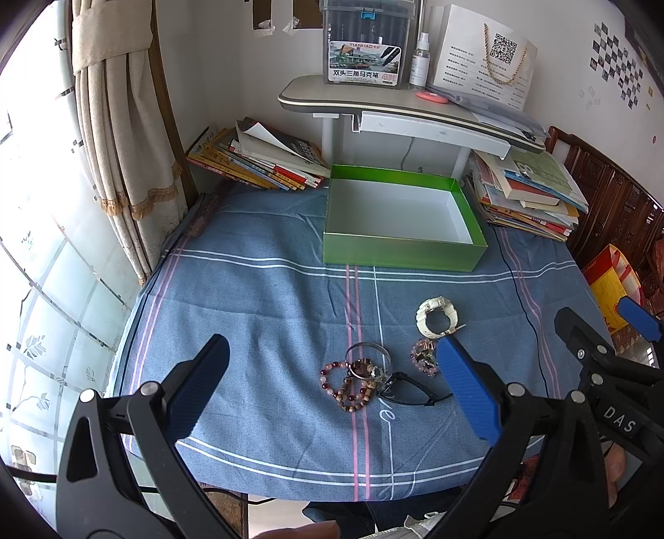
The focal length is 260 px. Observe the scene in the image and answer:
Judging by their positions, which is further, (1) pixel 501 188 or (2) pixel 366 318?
(1) pixel 501 188

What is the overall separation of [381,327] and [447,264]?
166mm

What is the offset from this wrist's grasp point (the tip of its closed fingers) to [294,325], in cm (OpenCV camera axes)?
(-5.4, 5.4, 22.7)

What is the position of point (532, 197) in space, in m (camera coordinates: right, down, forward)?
(0.425, -0.140, 0.405)

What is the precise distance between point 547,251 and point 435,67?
19.30 inches

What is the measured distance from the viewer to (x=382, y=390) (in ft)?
0.99

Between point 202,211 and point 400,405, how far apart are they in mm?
530

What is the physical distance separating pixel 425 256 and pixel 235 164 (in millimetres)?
428

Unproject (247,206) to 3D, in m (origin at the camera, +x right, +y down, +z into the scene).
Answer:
(-0.179, -0.123, 0.517)

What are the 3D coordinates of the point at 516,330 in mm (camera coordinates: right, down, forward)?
(324, 117, 351)

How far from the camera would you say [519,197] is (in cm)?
41.0

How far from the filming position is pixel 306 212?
20.06 inches

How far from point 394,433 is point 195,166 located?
0.61 m

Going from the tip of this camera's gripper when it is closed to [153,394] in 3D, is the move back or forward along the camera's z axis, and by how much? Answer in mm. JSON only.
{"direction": "back", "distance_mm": 73}

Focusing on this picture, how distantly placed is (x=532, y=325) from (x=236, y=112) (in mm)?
800

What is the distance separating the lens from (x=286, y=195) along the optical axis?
1.753ft

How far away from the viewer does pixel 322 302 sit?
38.6 cm

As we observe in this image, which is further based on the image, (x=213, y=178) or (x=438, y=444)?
(x=213, y=178)

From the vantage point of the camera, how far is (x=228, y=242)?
455 millimetres

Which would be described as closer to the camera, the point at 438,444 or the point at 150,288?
the point at 438,444

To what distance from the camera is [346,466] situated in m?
0.24

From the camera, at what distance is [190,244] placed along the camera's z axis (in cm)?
44.9

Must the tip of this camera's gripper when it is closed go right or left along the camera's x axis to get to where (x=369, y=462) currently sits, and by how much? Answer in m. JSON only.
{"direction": "right", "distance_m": 0.046}

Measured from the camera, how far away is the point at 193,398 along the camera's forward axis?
70 mm

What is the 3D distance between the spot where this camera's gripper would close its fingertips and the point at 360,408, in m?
0.22

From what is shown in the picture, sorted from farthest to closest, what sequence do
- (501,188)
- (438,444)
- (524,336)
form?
(501,188) > (524,336) > (438,444)

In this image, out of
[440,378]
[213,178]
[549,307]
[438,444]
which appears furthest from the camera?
[213,178]
